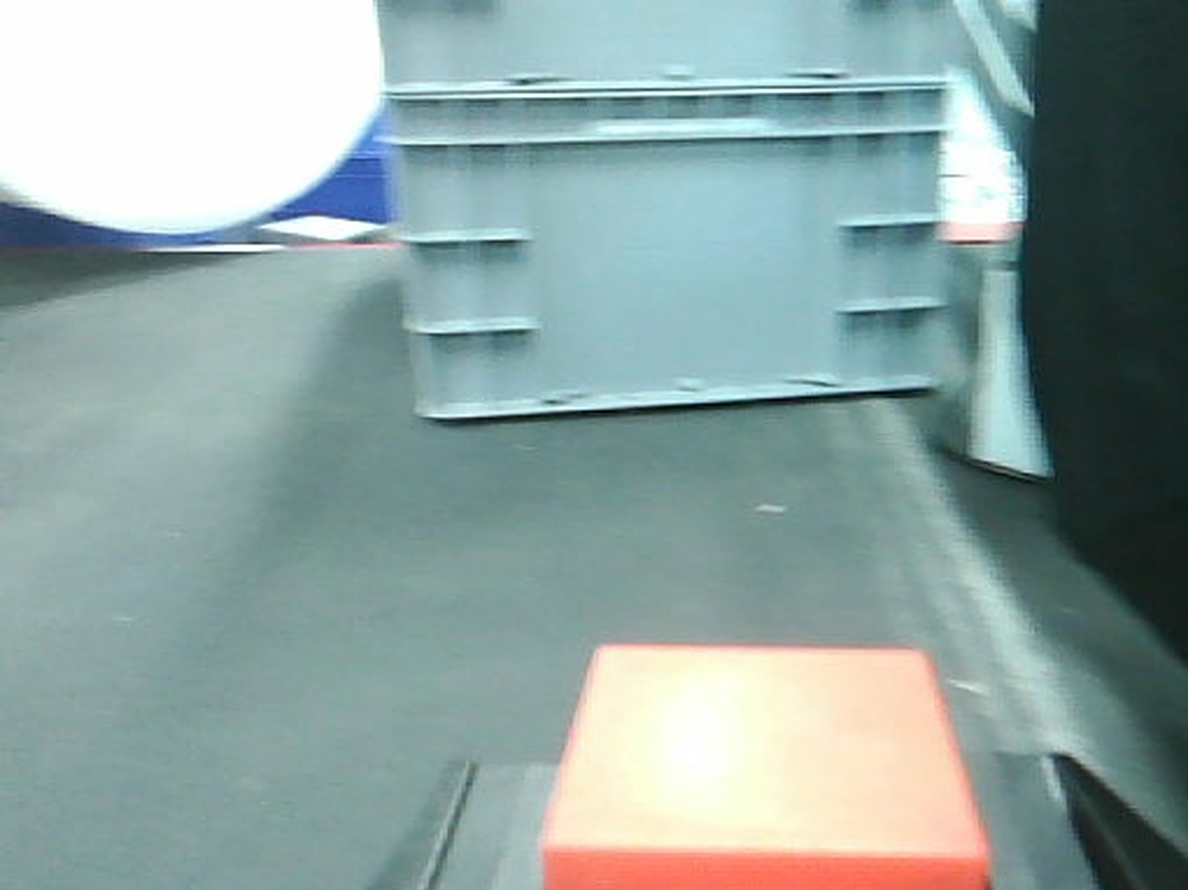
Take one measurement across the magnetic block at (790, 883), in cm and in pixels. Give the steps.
Physical size ≈ 3.2 cm
Edges: (546, 883), (986, 883)
Size in the image = 986 − 546 = 440 px
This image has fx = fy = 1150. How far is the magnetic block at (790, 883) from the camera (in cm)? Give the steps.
Distance = focal length × physical size / size in the image = 1150 × 3.2 / 440 = 8.4 cm
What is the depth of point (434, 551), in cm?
68.1
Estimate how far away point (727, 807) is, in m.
0.09
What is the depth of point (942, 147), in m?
0.80
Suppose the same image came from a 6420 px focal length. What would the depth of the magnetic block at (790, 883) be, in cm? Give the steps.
Distance = focal length × physical size / size in the image = 6420 × 3.2 / 440 = 46.7 cm
